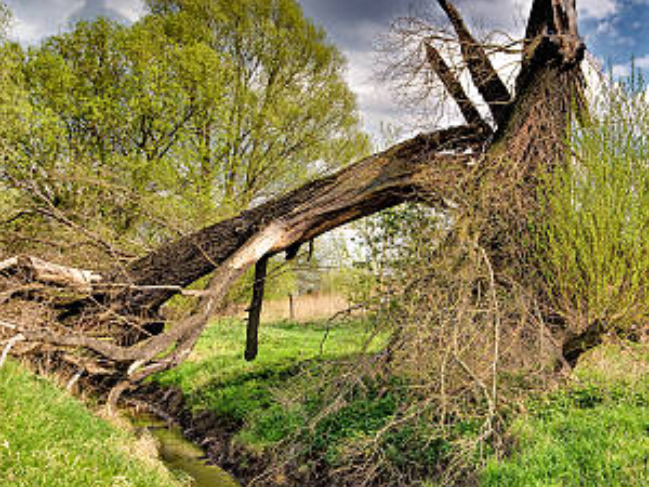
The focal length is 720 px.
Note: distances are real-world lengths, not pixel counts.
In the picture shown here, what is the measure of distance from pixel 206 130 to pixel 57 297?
44.1 feet

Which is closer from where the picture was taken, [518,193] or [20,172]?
[518,193]

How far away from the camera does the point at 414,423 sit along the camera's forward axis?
363 inches

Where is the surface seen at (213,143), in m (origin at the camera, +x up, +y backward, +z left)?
(3.25, -23.86, 3.60)

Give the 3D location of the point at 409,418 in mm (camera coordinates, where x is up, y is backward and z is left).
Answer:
(-2263, -9293, -1114)

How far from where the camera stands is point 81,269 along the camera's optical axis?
10.6 meters

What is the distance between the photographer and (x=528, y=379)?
9.38 meters

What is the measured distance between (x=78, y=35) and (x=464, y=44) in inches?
590

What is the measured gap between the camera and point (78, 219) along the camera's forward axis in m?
12.2

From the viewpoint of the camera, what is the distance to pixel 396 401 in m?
9.85

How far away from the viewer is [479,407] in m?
8.80

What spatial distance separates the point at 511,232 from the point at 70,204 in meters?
7.72

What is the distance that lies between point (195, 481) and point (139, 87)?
1425 cm

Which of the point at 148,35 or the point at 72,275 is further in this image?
the point at 148,35

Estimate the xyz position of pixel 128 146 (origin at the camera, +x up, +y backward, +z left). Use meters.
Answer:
(2.83, -21.41, 5.66)

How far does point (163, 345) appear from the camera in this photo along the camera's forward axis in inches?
375

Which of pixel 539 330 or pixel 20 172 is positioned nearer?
pixel 539 330

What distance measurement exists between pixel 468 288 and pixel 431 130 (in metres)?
2.87

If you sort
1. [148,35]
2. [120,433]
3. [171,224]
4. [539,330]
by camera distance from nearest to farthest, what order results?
[120,433] → [539,330] → [171,224] → [148,35]

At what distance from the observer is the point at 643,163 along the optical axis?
778cm

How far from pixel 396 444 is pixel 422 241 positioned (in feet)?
9.12

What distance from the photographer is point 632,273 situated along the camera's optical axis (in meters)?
7.87

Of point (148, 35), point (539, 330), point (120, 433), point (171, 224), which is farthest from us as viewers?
point (148, 35)
